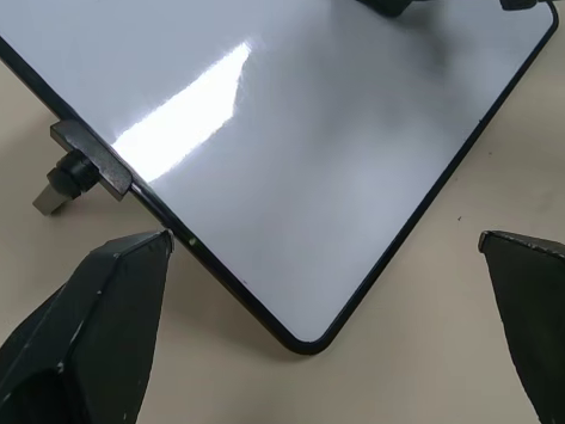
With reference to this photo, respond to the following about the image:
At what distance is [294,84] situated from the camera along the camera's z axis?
7.97 inches

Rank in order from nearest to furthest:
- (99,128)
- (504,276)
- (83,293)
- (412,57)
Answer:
(83,293)
(504,276)
(99,128)
(412,57)

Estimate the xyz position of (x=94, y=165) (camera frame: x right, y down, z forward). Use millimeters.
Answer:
(-57, -14, 142)

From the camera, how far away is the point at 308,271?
187 mm

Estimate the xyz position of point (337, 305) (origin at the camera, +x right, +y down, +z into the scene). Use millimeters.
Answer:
(22, 38, 190)

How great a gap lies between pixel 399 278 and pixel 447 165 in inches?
2.56

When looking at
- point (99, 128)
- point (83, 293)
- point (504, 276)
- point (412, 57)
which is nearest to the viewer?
point (83, 293)

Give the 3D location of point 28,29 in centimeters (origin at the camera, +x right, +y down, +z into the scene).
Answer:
(-8.9, -6.4, 16.1)

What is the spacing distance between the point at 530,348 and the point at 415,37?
19.2cm

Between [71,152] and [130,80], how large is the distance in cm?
4.4

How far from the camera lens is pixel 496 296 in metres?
0.098

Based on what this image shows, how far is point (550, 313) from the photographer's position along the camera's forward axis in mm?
78

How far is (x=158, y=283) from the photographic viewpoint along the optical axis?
9.8cm

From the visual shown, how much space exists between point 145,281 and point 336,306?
0.116 m

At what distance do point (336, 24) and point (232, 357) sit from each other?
0.158 m

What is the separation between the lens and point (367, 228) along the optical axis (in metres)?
0.203

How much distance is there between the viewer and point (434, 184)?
22.6 cm

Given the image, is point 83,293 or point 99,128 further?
point 99,128

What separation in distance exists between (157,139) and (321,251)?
0.078 meters

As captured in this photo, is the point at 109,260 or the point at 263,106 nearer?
the point at 109,260

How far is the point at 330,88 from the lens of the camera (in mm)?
210

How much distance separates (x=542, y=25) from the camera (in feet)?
0.934

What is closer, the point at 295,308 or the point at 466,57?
the point at 295,308
